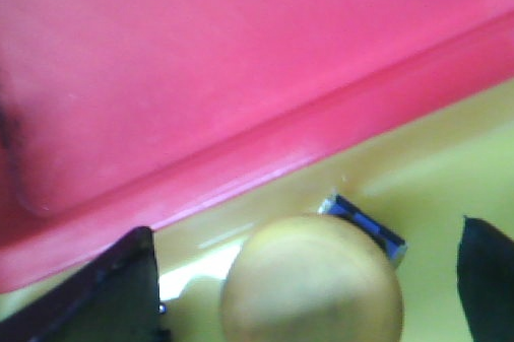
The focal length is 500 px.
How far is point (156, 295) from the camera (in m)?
0.110
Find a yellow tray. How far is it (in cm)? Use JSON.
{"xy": [512, 157], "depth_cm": 17.0}
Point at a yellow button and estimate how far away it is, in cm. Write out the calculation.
Location: (312, 294)
Opposite edges: (222, 288), (400, 288)
Apparent size = 400 - 222 = 178 px
True size ≈ 3.7 cm
Distance from the camera = focal length × true size / apparent size = 500 × 3.7 / 178 = 10.4 cm
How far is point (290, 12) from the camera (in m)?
0.192
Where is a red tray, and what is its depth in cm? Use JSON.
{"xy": [238, 24], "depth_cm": 19.5}
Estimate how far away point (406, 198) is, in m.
0.174
